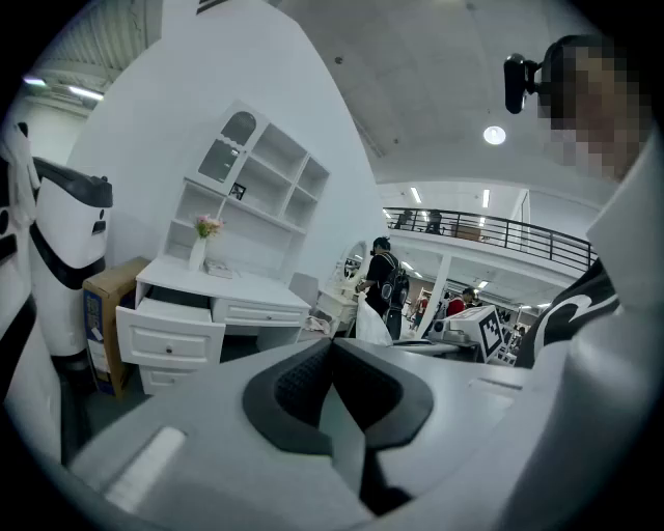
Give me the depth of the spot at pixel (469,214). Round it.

3.8 m

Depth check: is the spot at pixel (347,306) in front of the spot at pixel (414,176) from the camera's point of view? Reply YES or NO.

YES

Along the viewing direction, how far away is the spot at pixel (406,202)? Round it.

5.4 m

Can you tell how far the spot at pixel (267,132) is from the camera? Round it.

1.0 m

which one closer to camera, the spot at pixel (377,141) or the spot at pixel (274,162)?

The spot at pixel (274,162)

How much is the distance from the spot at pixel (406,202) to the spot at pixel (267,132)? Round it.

5.7 m

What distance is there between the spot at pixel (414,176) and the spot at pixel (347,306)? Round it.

5.1 m

